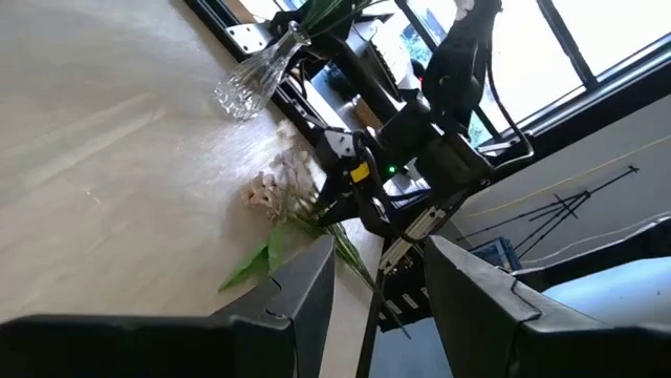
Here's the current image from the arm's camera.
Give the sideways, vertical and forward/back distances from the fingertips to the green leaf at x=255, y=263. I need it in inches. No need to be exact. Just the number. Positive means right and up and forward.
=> [-4, -6, +9]
